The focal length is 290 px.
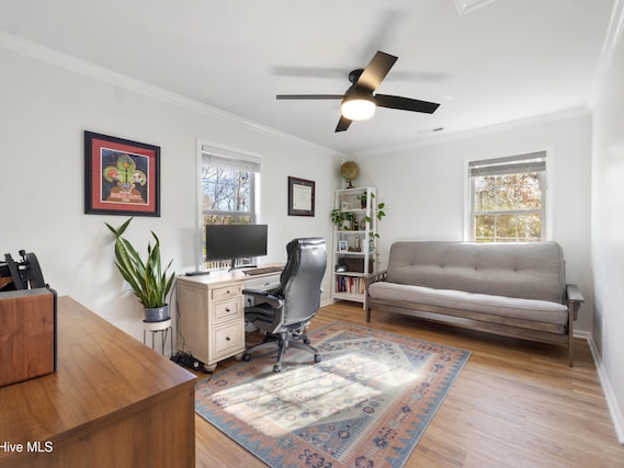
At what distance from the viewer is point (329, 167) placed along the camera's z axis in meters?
4.61

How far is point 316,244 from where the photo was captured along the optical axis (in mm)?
2435

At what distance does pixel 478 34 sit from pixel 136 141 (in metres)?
2.62

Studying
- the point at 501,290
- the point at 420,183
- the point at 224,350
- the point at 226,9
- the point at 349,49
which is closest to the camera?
the point at 226,9

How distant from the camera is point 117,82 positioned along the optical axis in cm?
228

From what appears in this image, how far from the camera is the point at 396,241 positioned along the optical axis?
4.38m

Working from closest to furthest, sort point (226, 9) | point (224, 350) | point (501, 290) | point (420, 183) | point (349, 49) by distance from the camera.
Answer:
point (226, 9) → point (349, 49) → point (224, 350) → point (501, 290) → point (420, 183)

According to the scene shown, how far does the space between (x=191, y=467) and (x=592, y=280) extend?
3.82 meters

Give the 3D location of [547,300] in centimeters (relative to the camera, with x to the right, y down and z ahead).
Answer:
(237, 68, 302)

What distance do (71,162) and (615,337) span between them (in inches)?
152

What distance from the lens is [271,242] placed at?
366cm

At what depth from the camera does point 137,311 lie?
2.44 m

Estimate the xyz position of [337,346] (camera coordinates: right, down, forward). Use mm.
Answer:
(243, 1113, 2886)

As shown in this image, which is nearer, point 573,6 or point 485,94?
point 573,6

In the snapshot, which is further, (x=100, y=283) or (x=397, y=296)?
(x=397, y=296)

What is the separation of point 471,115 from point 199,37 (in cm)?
281

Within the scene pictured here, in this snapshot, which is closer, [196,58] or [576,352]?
[196,58]

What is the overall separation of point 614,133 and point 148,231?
3.44 metres

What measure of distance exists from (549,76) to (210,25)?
8.66 ft

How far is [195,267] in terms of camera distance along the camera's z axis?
2836mm

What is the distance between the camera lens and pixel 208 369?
7.73 feet

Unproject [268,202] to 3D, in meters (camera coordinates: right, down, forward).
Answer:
(-0.55, -0.39, 3.59)

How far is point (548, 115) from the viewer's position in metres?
3.26
